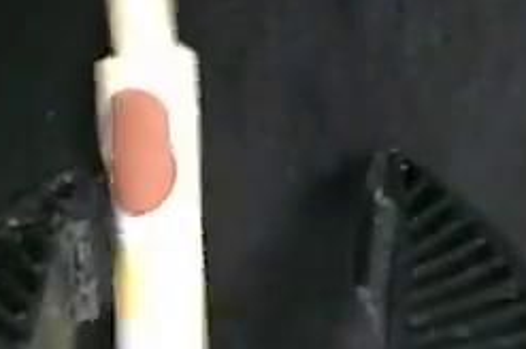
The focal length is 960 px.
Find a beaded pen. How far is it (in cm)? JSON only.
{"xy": [148, 207], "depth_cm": 13.0}
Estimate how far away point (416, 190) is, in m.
0.125
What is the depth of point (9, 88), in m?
0.130
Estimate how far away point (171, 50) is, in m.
0.132
